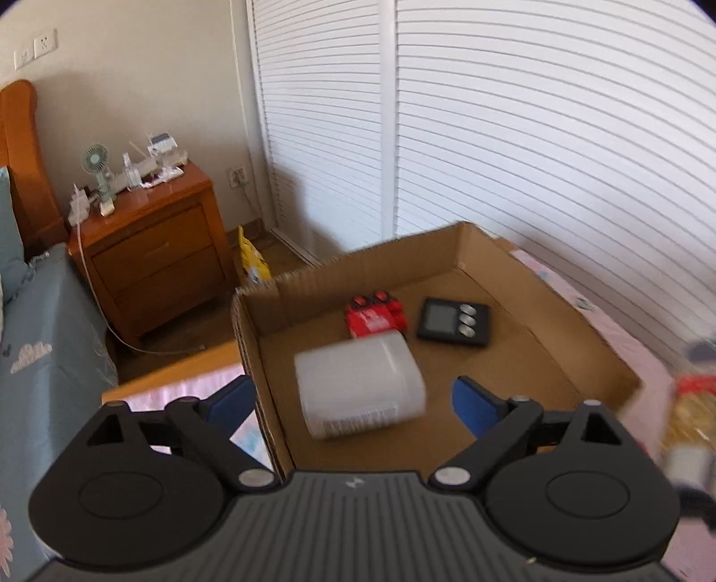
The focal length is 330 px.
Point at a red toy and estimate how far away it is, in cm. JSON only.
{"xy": [376, 314], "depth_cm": 28.7}
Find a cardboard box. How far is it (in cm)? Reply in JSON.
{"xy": [543, 352], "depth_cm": 27.2}
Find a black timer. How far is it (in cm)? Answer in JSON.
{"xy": [458, 322], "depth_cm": 30.0}
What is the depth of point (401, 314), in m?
0.29
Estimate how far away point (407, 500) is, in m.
0.05
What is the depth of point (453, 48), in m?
0.42
